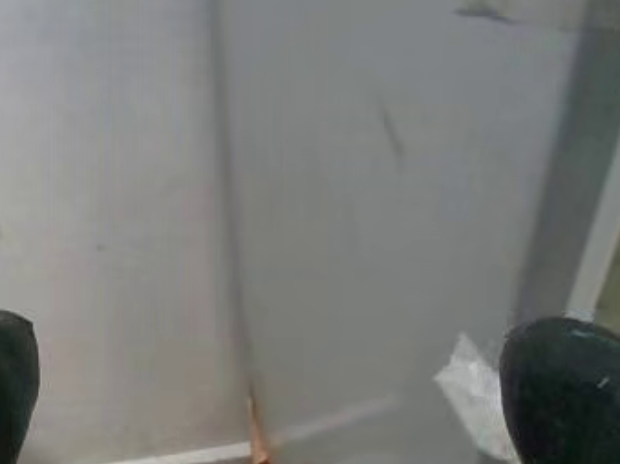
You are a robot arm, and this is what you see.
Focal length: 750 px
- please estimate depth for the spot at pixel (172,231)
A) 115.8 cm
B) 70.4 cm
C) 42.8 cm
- B
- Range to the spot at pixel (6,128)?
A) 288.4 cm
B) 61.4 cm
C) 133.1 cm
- B
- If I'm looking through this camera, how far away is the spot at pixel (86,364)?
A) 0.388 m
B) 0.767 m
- B
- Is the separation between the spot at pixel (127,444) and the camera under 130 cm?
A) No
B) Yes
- B
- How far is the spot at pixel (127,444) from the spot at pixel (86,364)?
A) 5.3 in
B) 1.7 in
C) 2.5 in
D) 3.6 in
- A
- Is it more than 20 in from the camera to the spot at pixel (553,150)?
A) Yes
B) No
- B
